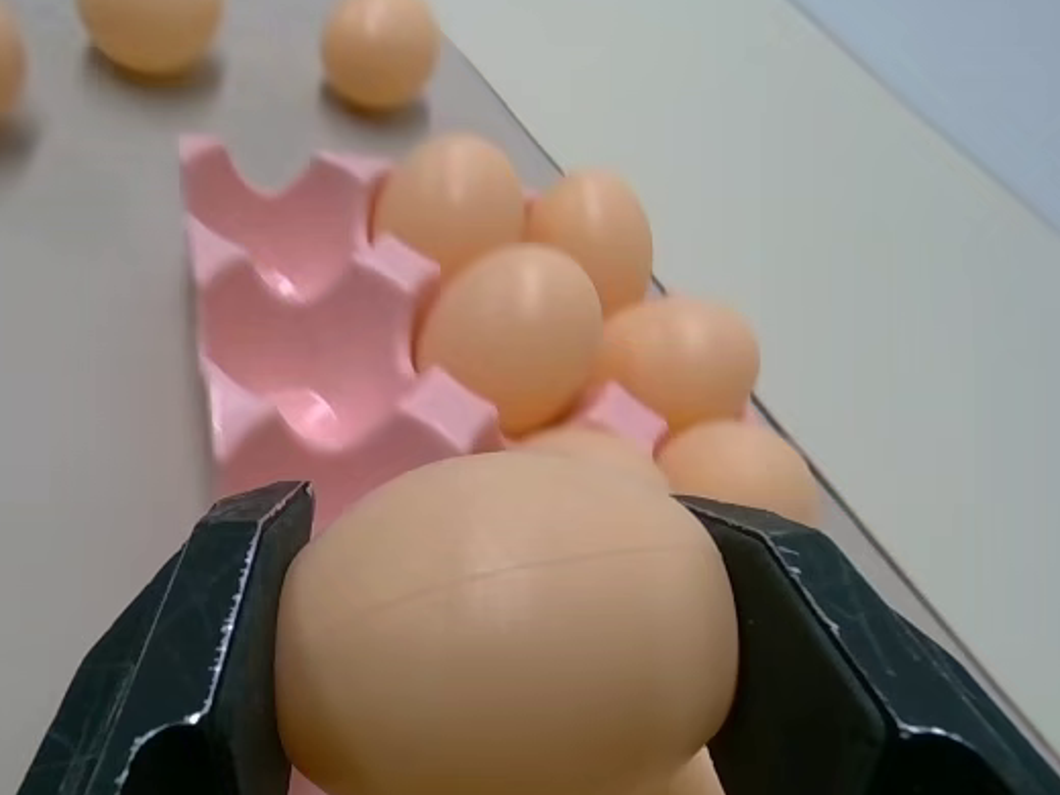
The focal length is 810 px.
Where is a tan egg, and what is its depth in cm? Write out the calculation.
Position in the image: (510, 639)
Endpoints: (276, 647), (736, 647)
Apparent size = 736 - 276 = 460 px
Physical size ≈ 4.4 cm
Distance = focal length * physical size / apparent size = 810 * 4.4 / 460 = 7.7 cm
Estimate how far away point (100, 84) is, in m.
0.249
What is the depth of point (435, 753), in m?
0.071
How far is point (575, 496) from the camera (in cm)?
8.0
